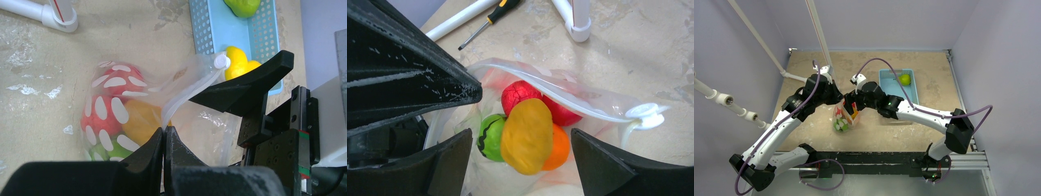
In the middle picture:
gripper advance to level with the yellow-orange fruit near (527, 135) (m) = 0.025
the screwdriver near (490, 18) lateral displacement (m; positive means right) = -0.074
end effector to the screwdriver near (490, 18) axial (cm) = 33.0
